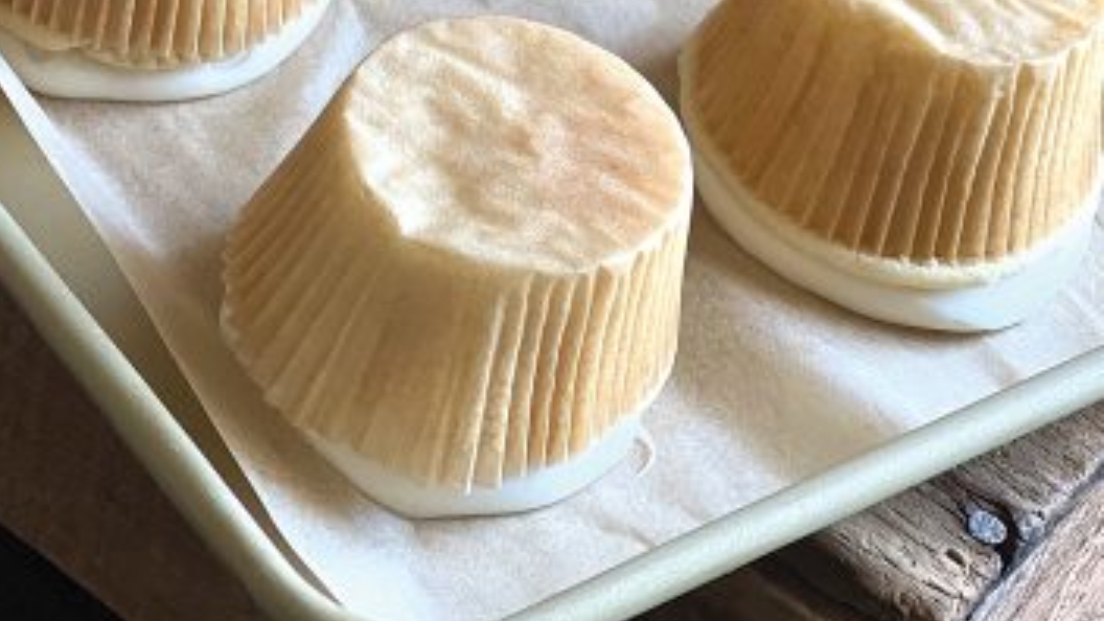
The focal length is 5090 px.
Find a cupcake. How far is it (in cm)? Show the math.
Position in the image: (468, 265)
Edges: (368, 490), (569, 32)
Size in pixels = sqrt((569 - 368)^2 + (490 - 32)^2) = 500 px
Physical size ≈ 7.1 cm
Depth = focal length * physical size / size in pixels = 5090 * 7.1 / 500 = 72.3 cm
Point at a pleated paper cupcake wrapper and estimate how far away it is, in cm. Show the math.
Position in the image: (437, 334)
Edges: (227, 277), (657, 390)
Size in pixels = sqrt((657 - 227)^2 + (390 - 277)^2) = 445 px
Physical size ≈ 6.3 cm
Depth = focal length * physical size / size in pixels = 5090 * 6.3 / 445 = 72.1 cm
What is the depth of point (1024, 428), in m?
0.73
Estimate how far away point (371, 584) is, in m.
0.71
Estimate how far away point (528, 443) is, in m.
0.72
